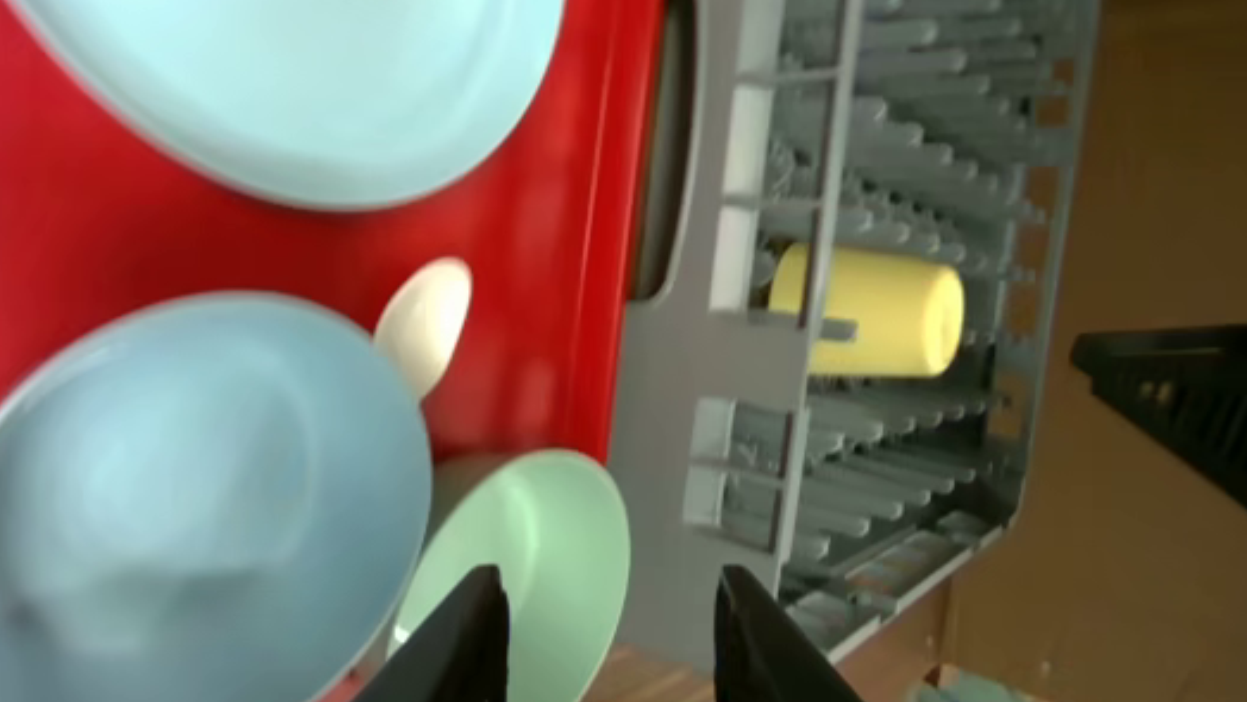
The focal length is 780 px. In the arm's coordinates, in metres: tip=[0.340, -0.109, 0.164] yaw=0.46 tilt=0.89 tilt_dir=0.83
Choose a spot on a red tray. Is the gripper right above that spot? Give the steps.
Red tray: pixel (36, 224)
Going straight down, the gripper lands at: (131, 377)
Gap right in the image: about -0.016 m
Gap up in the image: about 0.042 m
Image right, in the arm's axes = (cos(yaw), sin(yaw)) = (cos(0.46), sin(0.46)) = (0.896, 0.444)
Image up, in the arm's axes = (-sin(yaw), cos(yaw)) = (-0.444, 0.896)
Move = gap right * image right + gap up * image up = -0.016 * (0.896, 0.444) + 0.042 * (-0.444, 0.896) = (-0.033, 0.031) m
New position = tip + move = (0.340, -0.109) + (-0.033, 0.031) = (0.307, -0.078) m
Distance to move = sqrt((-0.033)^2 + 0.031^2) = 0.045 m
Lined up (within 0.02 m)? 0.045 >= 0.02, so no
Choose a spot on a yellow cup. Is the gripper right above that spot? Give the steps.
Yellow cup: pixel (898, 293)
Going straight down, the gripper lands at: (131, 377)
Gap right in the image: about 0.308 m
Gap up in the image: about 0.005 m
Image right, in the arm's axes = (cos(yaw), sin(yaw)) = (cos(0.46), sin(0.46)) = (0.896, 0.444)
Image up, in the arm's axes = (-sin(yaw), cos(yaw)) = (-0.444, 0.896)
Move = gap right * image right + gap up * image up = 0.308 * (0.896, 0.444) + 0.005 * (-0.444, 0.896) = (0.274, 0.141) m
New position = tip + move = (0.340, -0.109) + (0.274, 0.141) = (0.614, 0.032) m
Distance to move = sqrt(0.274^2 + 0.141^2) = 0.308 m
Lined up (within 0.02 m)? 0.308 >= 0.02, so no
